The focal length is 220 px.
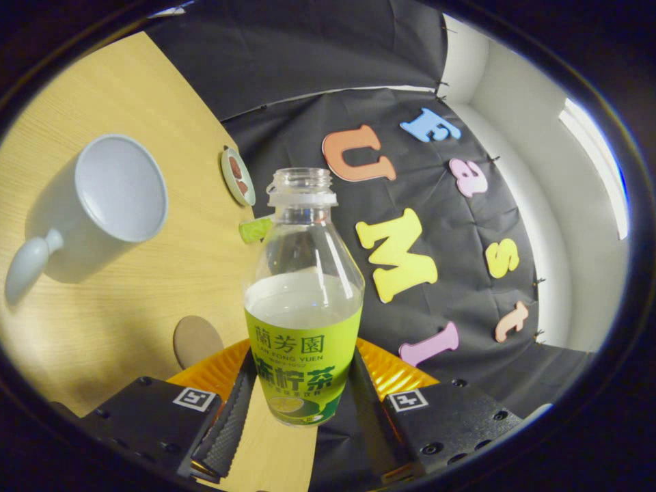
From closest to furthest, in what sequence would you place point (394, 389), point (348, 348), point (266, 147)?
point (394, 389), point (348, 348), point (266, 147)

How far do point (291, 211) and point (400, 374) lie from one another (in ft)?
0.356

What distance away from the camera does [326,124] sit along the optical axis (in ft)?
2.832

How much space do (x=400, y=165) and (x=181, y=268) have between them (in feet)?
3.072

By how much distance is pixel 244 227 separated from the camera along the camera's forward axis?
0.527 m

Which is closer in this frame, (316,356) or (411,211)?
(316,356)

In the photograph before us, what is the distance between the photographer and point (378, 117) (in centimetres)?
90.9

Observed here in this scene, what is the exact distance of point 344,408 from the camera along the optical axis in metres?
0.646

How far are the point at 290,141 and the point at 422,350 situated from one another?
45.01 inches

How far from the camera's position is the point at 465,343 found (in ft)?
2.478

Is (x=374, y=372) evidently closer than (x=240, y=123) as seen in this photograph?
Yes

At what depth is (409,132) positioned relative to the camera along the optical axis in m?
0.906

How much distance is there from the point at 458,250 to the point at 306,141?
2.763 feet

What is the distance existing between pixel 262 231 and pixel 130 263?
0.379 metres

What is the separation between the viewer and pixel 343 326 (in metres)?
0.095

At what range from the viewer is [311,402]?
10.1 cm

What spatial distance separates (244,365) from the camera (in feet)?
0.318

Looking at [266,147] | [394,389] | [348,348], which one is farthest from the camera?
[266,147]

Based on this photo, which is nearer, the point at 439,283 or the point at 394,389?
the point at 394,389

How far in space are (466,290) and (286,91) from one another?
52.01 inches

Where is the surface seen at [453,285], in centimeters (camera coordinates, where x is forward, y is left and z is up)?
(82.6, -54.7, -18.8)

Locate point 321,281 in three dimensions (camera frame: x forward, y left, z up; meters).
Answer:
(0.093, 0.003, -0.018)

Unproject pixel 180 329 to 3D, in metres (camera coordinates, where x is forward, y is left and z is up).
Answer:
(0.201, 0.173, -0.114)
